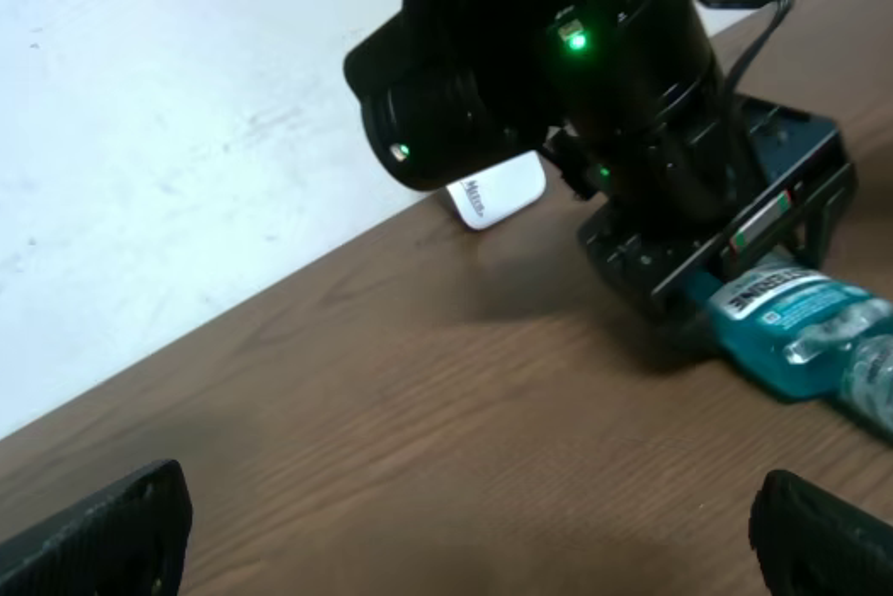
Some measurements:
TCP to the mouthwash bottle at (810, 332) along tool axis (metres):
0.133
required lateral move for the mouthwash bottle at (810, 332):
right
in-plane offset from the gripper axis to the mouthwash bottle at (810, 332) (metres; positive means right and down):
[0.139, 0.040]
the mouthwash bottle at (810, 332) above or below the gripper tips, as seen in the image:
above
